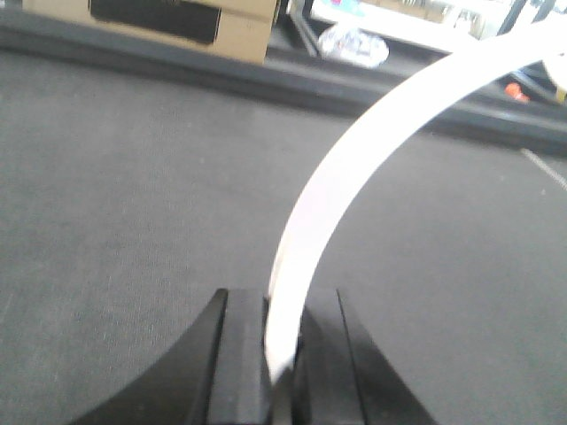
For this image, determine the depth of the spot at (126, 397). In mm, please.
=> The spot at (126, 397) sits 71 mm from the camera.
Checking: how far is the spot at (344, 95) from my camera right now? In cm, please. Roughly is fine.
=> From where the picture was taken, the spot at (344, 95) is about 97 cm away.
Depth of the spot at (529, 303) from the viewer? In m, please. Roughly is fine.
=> In camera coordinates, the spot at (529, 303) has a depth of 0.64 m.
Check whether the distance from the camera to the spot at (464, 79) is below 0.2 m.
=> yes
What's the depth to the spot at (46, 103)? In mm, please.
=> In camera coordinates, the spot at (46, 103) has a depth of 717 mm.
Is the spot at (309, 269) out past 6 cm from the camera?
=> yes
